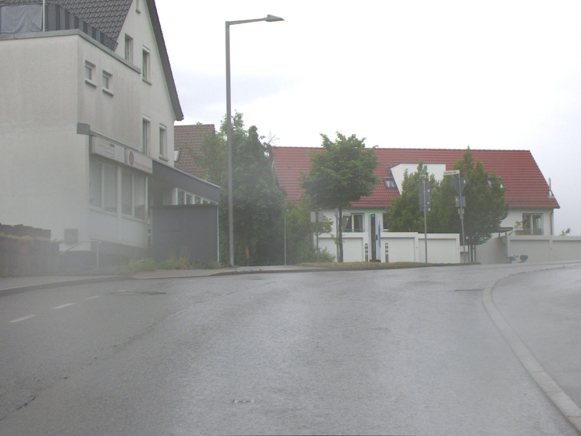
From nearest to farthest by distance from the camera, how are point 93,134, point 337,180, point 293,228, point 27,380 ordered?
point 27,380, point 93,134, point 337,180, point 293,228

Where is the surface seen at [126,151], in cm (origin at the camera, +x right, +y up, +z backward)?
(-498, 200, -3782)

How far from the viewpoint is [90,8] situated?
4478 cm

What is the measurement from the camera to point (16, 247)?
2460 cm

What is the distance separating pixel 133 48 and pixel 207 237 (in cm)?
829

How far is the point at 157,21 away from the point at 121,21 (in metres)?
3.72

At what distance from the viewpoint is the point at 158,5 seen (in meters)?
47.4

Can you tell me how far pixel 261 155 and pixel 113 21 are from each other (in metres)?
19.0

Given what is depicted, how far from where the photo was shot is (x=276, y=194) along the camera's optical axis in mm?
61208

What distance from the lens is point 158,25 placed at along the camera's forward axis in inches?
1865

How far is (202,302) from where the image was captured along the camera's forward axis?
691 inches

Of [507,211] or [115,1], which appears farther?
[507,211]

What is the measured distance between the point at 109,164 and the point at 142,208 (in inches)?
117

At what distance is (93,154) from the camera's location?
36.0m

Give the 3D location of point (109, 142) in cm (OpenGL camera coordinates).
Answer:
(-528, 217, -3634)

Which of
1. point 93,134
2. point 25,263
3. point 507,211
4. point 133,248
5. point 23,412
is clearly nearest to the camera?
point 23,412

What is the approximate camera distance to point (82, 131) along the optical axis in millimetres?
36075

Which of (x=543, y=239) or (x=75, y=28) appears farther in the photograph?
(x=543, y=239)

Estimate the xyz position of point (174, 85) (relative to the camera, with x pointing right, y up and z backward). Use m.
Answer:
(-4.58, 5.17, -49.11)

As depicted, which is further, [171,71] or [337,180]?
[171,71]

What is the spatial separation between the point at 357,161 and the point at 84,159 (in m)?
11.0

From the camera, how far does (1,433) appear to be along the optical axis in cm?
783

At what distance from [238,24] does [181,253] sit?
8.60m
